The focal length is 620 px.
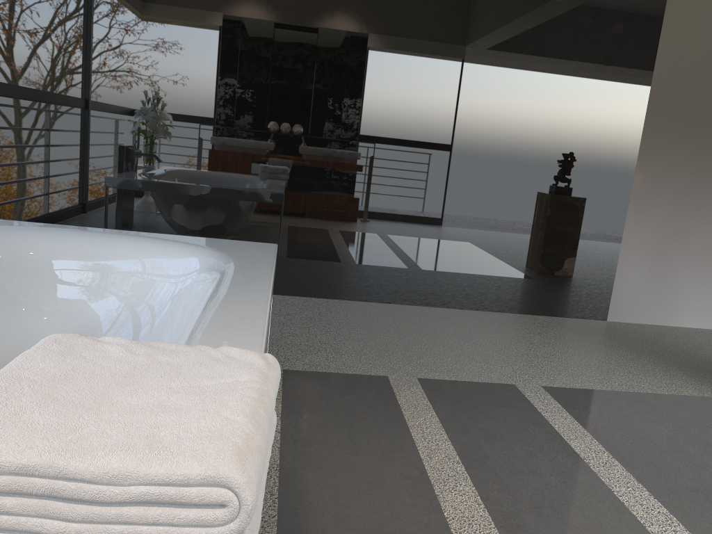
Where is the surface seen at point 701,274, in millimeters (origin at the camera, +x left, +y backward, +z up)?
(-2202, -3933, -86)

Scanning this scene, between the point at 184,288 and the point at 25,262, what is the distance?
0.57m

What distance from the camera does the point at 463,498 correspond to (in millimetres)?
1689

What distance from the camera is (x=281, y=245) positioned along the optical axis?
3.62m

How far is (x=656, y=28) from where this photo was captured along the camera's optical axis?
360 cm

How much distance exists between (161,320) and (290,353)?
2.39 feet

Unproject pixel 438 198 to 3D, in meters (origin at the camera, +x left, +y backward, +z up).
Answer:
(-0.49, -3.66, 0.37)

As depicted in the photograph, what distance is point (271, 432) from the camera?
77 cm

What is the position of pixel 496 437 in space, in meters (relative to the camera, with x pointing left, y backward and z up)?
(-0.48, -2.09, -0.60)

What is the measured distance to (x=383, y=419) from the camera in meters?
2.13

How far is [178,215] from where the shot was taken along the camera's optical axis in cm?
353

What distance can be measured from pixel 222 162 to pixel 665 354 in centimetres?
264

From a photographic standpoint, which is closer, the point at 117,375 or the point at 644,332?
the point at 117,375

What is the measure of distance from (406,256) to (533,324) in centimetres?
85

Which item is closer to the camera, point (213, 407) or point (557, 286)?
point (213, 407)

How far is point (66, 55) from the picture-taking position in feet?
10.8

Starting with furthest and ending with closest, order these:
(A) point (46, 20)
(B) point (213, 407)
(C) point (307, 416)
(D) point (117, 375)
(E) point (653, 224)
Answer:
(E) point (653, 224)
(A) point (46, 20)
(C) point (307, 416)
(D) point (117, 375)
(B) point (213, 407)

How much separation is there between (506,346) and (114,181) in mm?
2319

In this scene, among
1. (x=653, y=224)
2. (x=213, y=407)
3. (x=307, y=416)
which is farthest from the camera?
(x=653, y=224)

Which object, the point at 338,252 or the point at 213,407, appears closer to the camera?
the point at 213,407

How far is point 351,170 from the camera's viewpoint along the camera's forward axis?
11.7 ft

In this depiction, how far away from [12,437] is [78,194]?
3210mm

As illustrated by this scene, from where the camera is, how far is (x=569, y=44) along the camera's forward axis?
11.7 feet
